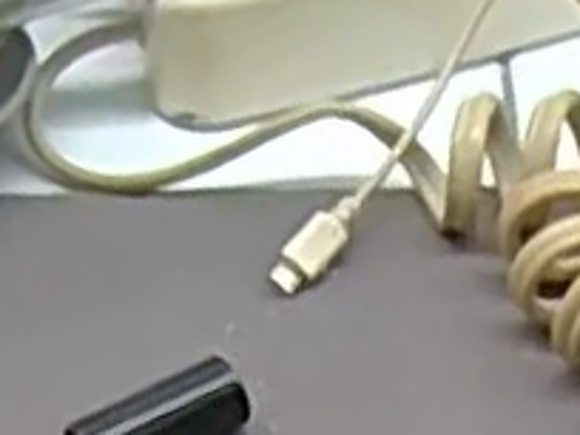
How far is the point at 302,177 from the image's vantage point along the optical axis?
1.532 feet

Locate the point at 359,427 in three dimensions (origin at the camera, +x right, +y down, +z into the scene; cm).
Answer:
(1.6, 4.8, 40.5)

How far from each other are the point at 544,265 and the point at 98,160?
14.1 cm

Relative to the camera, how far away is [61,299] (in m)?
0.45

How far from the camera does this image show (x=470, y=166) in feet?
1.43

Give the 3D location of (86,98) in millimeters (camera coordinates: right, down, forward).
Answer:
(-59, -35, 515)

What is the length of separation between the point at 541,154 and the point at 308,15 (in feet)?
0.29

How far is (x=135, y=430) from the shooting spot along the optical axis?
0.39 meters

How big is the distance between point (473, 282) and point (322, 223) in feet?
0.13

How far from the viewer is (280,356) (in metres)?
0.43

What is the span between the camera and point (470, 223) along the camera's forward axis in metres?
0.45

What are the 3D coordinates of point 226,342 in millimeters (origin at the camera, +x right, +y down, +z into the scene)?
(-15, 30, 429)

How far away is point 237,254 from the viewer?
1.493ft

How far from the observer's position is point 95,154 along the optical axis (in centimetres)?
49.3

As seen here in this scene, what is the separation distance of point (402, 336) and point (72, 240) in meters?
0.09

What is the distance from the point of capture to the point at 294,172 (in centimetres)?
46.9

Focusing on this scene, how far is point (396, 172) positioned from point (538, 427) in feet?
0.30

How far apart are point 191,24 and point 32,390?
12.0cm
